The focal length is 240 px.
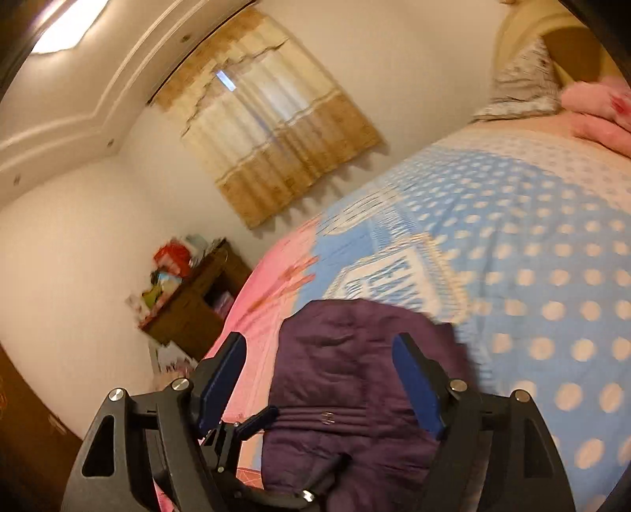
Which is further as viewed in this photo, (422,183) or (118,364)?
(118,364)

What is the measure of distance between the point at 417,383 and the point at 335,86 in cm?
218.5

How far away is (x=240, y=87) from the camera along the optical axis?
5.348 ft

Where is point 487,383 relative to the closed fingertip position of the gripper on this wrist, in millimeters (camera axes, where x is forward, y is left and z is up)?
(82, -199, -96)

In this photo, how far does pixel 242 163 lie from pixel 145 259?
138.0 cm

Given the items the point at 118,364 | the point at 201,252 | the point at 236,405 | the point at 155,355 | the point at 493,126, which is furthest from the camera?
the point at 201,252

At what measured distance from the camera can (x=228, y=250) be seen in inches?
95.08

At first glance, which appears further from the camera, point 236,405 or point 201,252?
point 201,252

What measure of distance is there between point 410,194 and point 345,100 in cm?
144.5

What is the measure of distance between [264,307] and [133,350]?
168.4 centimetres

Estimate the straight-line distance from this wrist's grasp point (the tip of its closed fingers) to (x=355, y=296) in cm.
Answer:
40.9

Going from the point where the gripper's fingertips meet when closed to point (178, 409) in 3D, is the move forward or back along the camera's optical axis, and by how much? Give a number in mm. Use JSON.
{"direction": "back", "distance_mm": 68}

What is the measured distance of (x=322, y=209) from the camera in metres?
2.201

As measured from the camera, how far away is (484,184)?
518 millimetres

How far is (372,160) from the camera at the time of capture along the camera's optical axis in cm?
192.2

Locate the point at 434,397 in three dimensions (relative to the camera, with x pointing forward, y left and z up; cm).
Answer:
(7.2, -4.3, -4.6)

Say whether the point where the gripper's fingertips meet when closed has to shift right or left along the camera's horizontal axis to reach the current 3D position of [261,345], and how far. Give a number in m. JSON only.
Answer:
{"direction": "left", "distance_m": 0.148}

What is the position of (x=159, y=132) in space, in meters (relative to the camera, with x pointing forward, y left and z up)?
(1.887, 1.689, 1.493)

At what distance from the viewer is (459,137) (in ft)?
3.076

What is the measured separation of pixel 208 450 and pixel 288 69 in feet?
7.658

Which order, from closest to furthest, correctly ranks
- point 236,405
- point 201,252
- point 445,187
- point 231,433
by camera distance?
1. point 231,433
2. point 236,405
3. point 445,187
4. point 201,252

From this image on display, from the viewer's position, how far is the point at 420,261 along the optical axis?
47.5cm

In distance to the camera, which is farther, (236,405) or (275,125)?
(275,125)

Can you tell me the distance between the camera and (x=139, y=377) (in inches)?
58.66

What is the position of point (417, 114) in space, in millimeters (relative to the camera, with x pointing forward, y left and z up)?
(1647, -860, 1353)

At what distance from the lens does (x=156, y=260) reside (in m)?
2.066

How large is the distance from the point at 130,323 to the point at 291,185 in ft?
6.286
